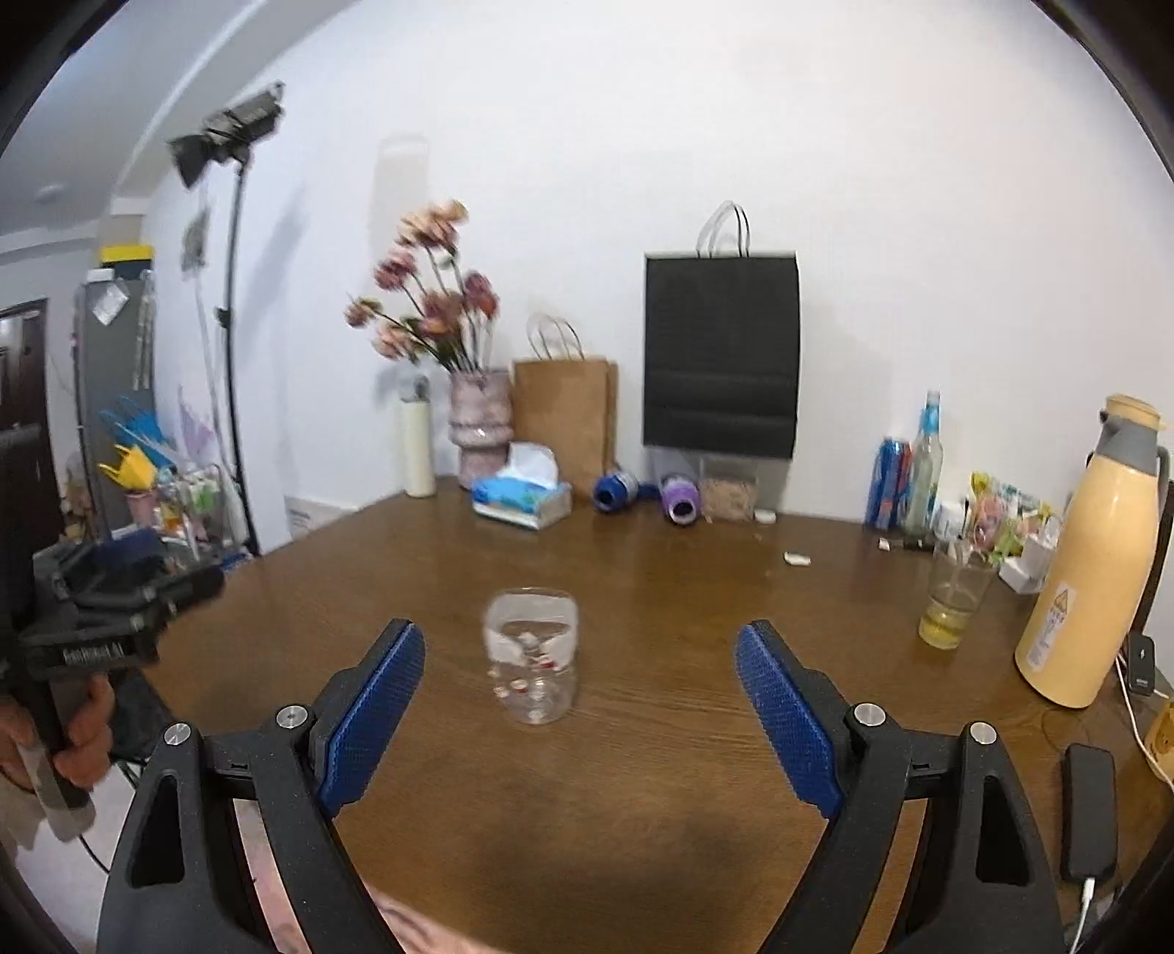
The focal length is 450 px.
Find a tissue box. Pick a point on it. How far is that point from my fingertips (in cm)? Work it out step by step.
Where the fingertips would meet: at (583, 622), depth ≈ 12.9 cm
Tissue box: at (527, 505), depth ≈ 70.6 cm
Ahead = object depth - fingertip depth = 70.6 - 12.9 = 57.7 cm
Right of the fingertips ≈ -8.3 cm
Down from the fingertips ≈ -2.7 cm
Distance = sqrt(ahead^2 + right^2 + down^2) = sqrt(57.7^2 + (-8.3)^2 + (-2.7)^2) = 58.4 cm
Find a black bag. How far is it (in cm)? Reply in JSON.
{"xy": [719, 316], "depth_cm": 64.4}
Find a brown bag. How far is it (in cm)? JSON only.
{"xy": [564, 402], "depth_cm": 85.0}
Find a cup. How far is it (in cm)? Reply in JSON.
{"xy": [960, 571], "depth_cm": 34.1}
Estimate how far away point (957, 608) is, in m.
0.350
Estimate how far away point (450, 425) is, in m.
0.887
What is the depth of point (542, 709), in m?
0.314
